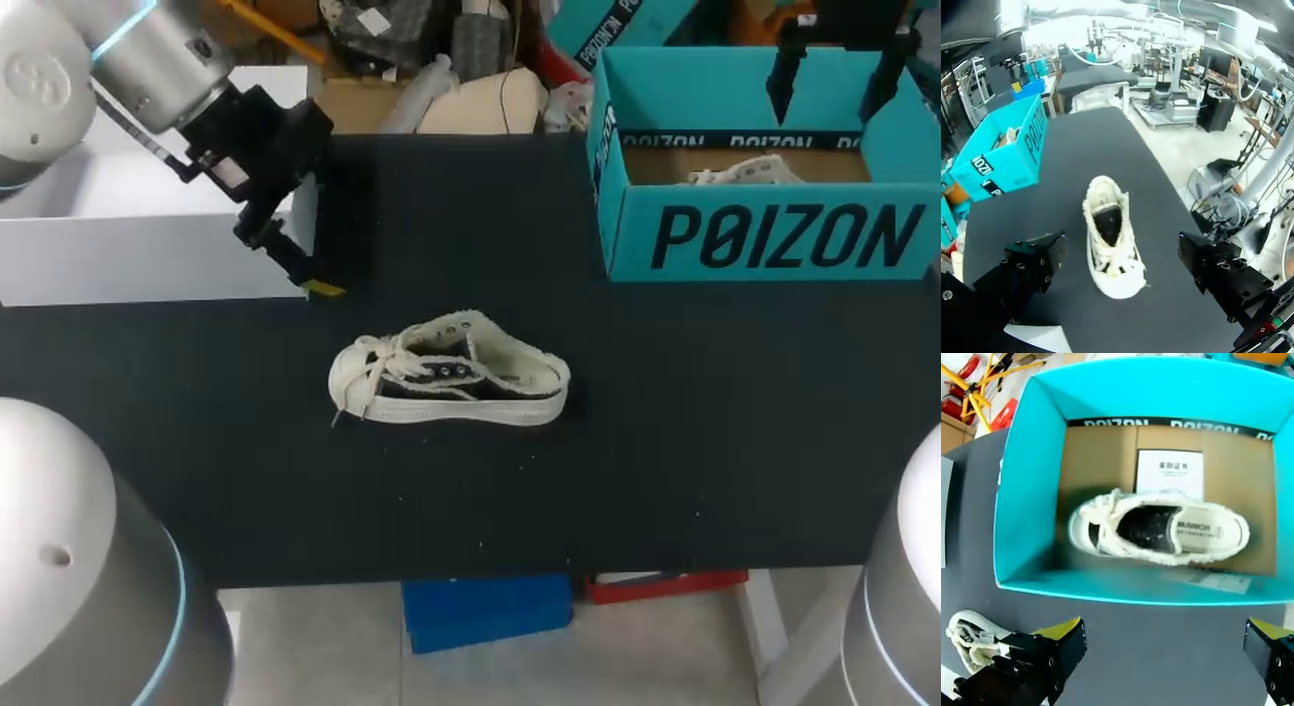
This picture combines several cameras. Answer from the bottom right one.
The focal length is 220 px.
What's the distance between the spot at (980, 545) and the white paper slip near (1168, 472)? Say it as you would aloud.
forty-three centimetres
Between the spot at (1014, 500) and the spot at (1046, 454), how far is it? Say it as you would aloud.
eleven centimetres
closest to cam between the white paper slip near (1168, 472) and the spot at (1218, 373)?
the spot at (1218, 373)
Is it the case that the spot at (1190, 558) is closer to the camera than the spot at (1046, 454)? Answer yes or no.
yes
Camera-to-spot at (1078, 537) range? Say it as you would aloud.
thirty-one centimetres
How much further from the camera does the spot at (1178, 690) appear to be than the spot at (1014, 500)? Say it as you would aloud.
five centimetres
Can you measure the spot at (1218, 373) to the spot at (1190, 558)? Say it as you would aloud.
twenty-five centimetres
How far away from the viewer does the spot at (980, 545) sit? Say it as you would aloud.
forty-three centimetres
